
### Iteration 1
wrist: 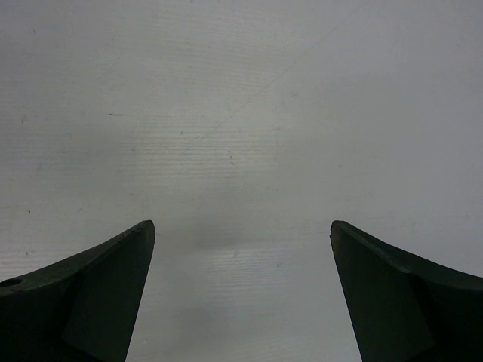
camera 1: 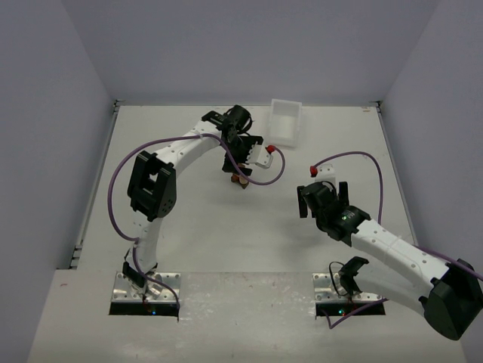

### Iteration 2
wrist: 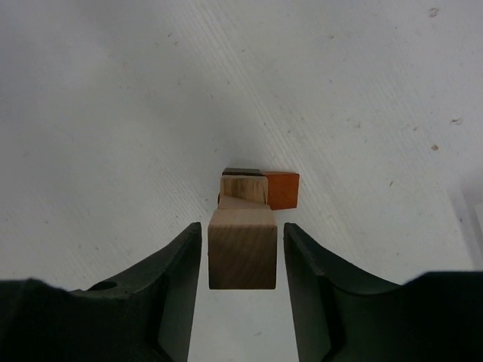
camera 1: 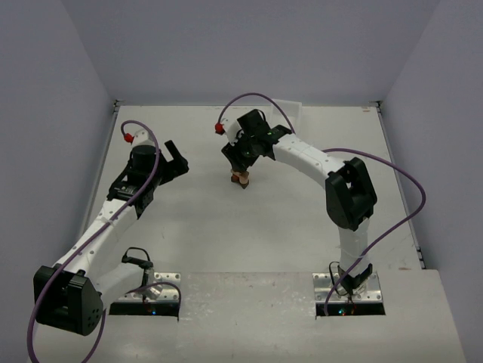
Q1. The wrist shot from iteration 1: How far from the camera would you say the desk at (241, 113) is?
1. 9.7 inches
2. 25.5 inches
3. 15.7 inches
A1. 1. 9.7 inches

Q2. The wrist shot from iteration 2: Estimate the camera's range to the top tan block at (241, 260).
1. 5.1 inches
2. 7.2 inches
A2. 1. 5.1 inches

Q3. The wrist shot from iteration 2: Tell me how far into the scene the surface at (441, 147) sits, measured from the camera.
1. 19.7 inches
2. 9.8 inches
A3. 2. 9.8 inches

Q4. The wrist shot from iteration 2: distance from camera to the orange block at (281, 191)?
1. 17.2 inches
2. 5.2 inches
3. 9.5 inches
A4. 3. 9.5 inches

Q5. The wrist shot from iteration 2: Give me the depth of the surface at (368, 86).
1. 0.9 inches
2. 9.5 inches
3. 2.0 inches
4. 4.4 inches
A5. 2. 9.5 inches

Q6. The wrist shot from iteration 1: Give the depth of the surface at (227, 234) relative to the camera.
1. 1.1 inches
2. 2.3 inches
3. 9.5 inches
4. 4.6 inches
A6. 3. 9.5 inches

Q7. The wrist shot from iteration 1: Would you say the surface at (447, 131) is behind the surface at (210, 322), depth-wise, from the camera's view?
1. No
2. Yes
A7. 2. Yes

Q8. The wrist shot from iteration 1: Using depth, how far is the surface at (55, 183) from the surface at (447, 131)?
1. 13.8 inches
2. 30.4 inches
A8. 1. 13.8 inches

